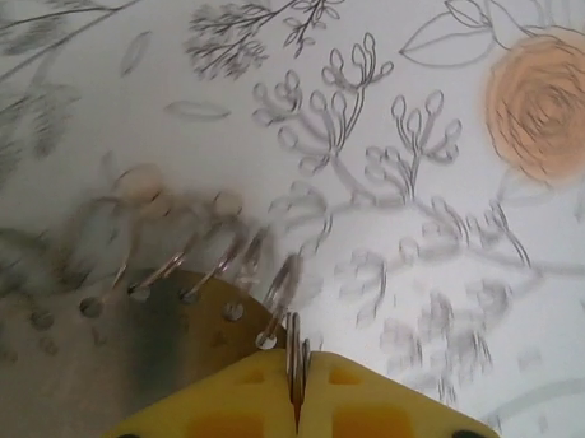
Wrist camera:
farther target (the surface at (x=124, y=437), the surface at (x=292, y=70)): the surface at (x=292, y=70)
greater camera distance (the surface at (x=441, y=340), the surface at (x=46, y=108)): the surface at (x=441, y=340)
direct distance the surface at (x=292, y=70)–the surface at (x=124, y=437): 8.5 centimeters
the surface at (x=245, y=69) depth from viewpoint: 11.5 centimeters
